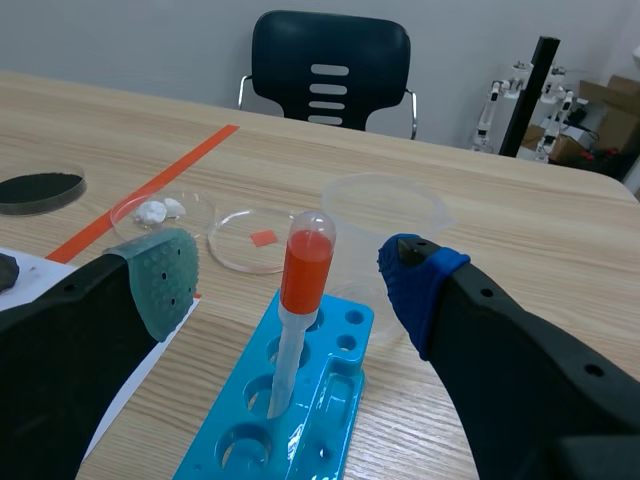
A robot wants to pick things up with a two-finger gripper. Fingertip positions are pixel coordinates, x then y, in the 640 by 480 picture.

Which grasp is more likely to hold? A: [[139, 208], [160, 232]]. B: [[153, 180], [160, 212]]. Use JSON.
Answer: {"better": "A", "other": "finger_hits_object"}

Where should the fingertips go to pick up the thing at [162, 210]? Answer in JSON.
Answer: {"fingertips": [[157, 198], [168, 236]]}

